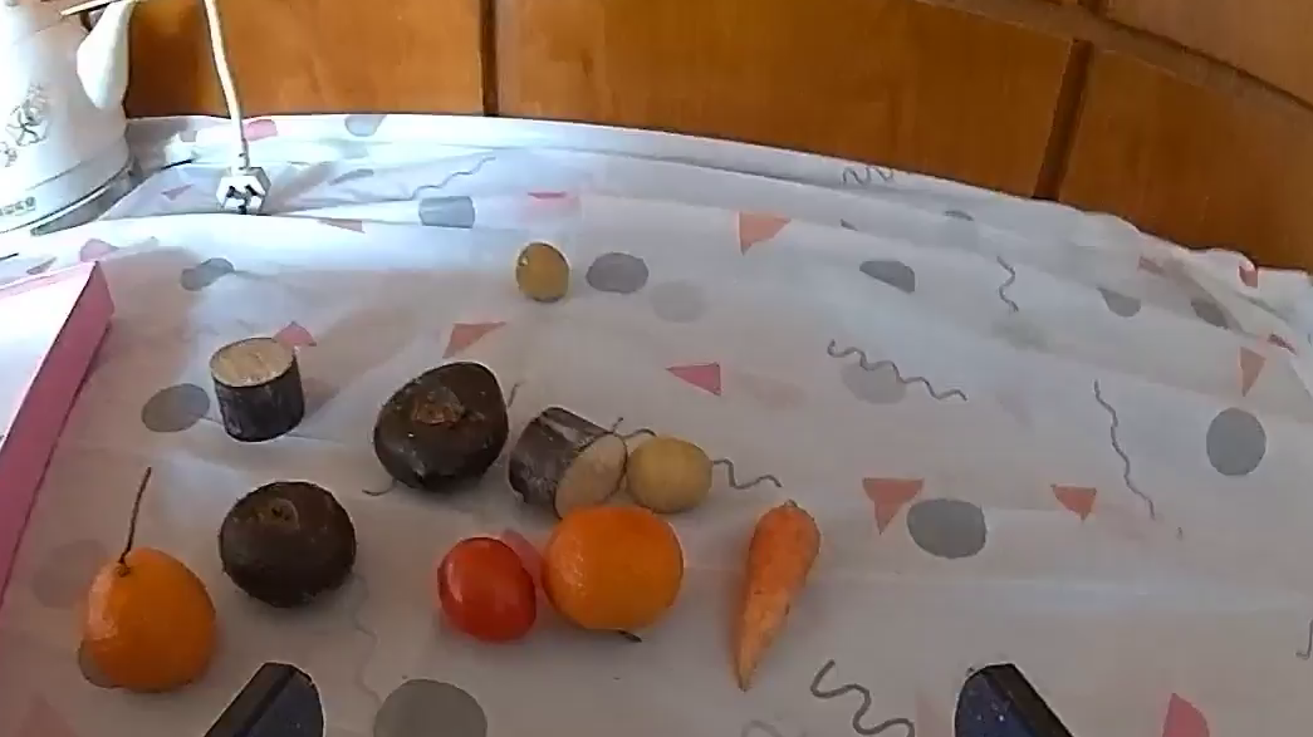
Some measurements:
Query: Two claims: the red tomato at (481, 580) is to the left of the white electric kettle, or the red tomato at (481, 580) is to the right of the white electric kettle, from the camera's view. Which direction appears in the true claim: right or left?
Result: Right
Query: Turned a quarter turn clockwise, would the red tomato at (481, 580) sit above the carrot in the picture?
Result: Yes
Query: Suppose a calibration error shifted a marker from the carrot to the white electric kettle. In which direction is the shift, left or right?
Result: Left
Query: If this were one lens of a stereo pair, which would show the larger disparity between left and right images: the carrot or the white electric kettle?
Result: The carrot
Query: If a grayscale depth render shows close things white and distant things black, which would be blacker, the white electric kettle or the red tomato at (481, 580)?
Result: The white electric kettle
